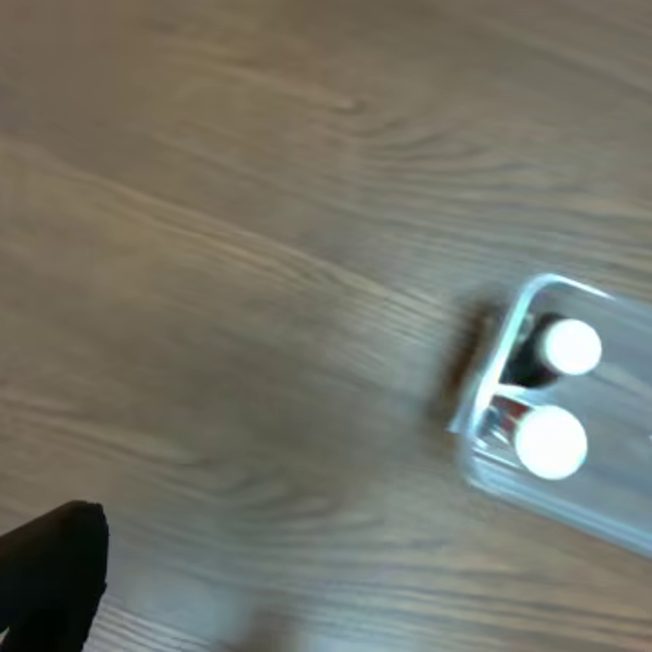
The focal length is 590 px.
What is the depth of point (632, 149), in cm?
45.2
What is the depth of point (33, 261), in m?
0.418
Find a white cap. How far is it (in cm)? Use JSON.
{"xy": [551, 444], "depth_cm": 29.4}
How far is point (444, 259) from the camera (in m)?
0.438
